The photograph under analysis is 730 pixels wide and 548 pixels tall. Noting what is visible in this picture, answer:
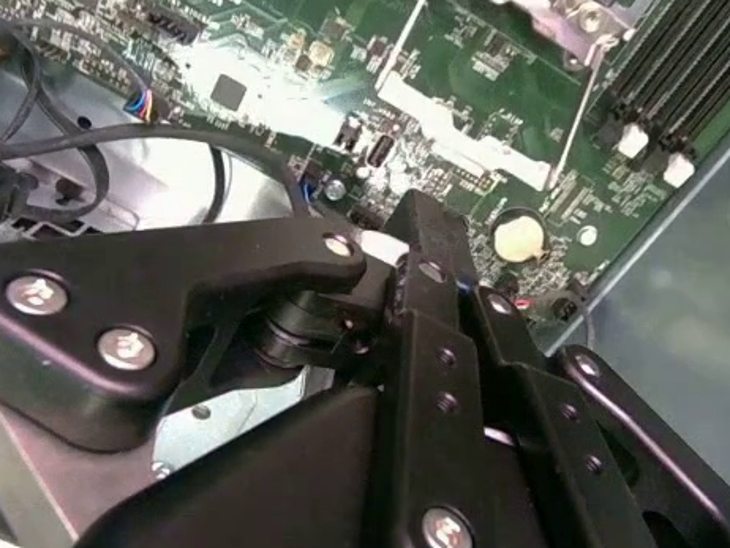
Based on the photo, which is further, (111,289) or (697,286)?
(697,286)

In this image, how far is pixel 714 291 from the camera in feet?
0.64

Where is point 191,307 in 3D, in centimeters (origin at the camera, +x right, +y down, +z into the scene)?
(-2.4, 0.5, 8.6)

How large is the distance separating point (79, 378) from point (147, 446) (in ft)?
0.04

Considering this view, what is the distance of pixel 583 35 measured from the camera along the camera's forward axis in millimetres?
207

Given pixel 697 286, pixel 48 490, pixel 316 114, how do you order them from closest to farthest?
1. pixel 48 490
2. pixel 697 286
3. pixel 316 114

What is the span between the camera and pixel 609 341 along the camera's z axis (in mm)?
235

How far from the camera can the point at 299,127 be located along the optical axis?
236 millimetres

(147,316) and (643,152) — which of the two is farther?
(643,152)

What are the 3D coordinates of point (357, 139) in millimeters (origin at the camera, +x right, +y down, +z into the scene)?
(-3, -51, 235)

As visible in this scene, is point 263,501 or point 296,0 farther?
point 296,0

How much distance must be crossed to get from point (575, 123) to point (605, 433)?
0.14 metres

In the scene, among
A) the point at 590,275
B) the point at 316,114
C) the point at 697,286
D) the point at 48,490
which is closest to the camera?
the point at 48,490

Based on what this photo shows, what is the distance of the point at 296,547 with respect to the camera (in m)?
0.06

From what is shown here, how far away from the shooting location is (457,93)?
22.5 cm

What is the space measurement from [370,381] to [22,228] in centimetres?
20.3

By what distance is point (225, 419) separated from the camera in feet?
0.66

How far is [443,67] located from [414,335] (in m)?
0.15

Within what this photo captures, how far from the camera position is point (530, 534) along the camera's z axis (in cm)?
8.1

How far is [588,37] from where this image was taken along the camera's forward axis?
20.7cm

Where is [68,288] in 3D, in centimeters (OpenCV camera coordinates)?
(-3.6, 0.2, 7.6)
